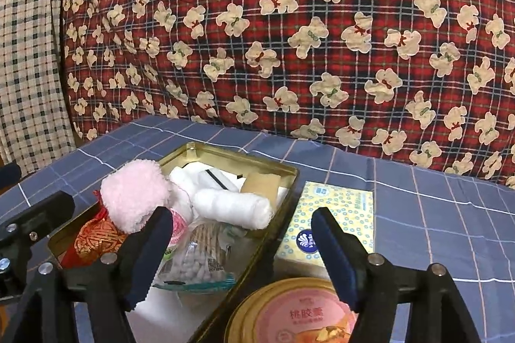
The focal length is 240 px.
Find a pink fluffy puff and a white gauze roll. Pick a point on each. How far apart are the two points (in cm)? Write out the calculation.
Pink fluffy puff: pixel (132, 192), depth ~ 21.4 cm
White gauze roll: pixel (243, 210), depth ~ 21.1 cm
Difference across the image ~ 11.0 cm
Depth difference = 21.4 - 21.1 = 0.3 cm
Total distance = sqrt(difference across the image**2 + depth difference**2) = sqrt(11.0**2 + 0.3**2) = 11.0 cm
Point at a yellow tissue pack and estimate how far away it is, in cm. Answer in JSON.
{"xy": [297, 257], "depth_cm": 19.2}
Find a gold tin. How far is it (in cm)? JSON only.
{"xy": [237, 163], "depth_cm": 37.7}
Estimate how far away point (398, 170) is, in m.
0.398
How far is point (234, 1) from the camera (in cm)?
41.9
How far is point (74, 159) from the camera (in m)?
0.438
